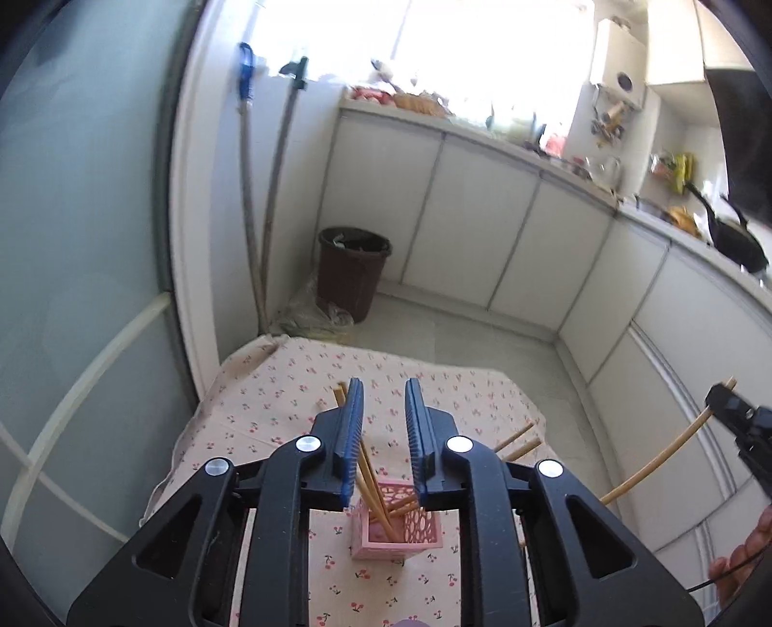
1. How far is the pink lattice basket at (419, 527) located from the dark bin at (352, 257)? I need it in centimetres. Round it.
80 centimeters
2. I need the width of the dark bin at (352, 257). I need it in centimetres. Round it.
21 centimeters
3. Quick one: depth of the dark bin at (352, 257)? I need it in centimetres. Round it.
92 centimeters
